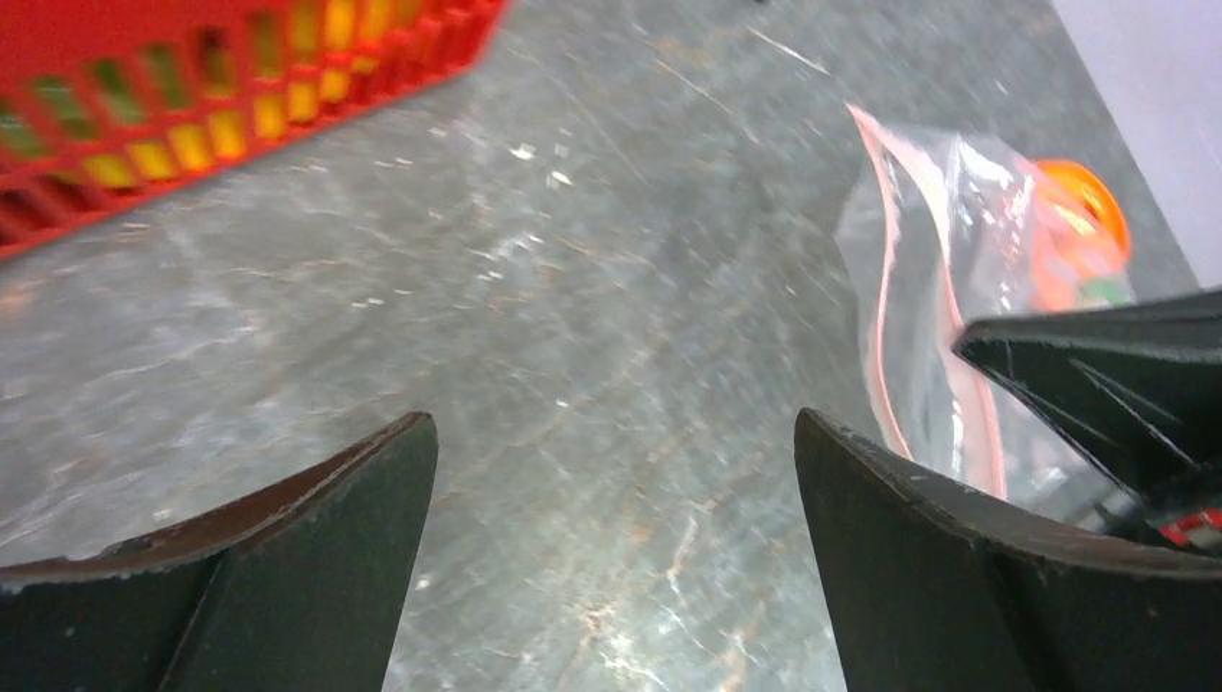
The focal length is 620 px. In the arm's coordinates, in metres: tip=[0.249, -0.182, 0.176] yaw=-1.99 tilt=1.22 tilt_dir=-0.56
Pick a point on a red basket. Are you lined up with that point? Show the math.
Red basket: at (159, 90)
Going straight down, the gripper lands at: (491, 486)
Gap right in the image ≈ -0.133 m
Gap up in the image ≈ 0.117 m
Image right, in the arm's axes = (cos(yaw), sin(yaw)) = (cos(-1.99), sin(-1.99)) = (-0.407, -0.913)
Image up, in the arm's axes = (-sin(yaw), cos(yaw)) = (0.913, -0.407)
Move = gap right × image right + gap up × image up = -0.133 × (-0.407, -0.913) + 0.117 × (0.913, -0.407) = (0.161, 0.074) m
New position = tip + move = (0.249, -0.182) + (0.161, 0.074) = (0.410, -0.108) m
Length of the move = √(0.161² + 0.074²) = 0.177 m
Lined up (within 0.02 m)? 0.177 ≥ 0.02, so no
